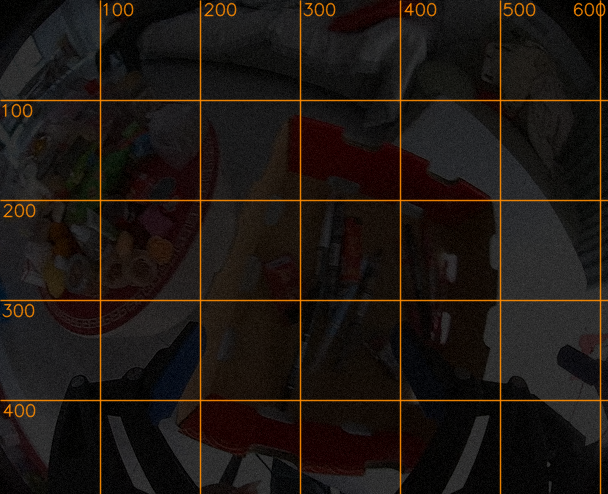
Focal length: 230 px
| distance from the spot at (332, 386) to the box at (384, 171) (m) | 0.231 |
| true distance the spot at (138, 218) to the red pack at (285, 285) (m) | 0.390 |
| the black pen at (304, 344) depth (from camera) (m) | 0.212 |
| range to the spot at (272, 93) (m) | 1.002 |
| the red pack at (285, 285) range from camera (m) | 0.228 |
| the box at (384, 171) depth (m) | 0.225 |
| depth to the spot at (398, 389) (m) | 0.216 |
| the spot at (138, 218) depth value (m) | 0.408 |
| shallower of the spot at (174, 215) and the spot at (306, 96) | spot at (174, 215) |
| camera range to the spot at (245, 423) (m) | 0.166 |
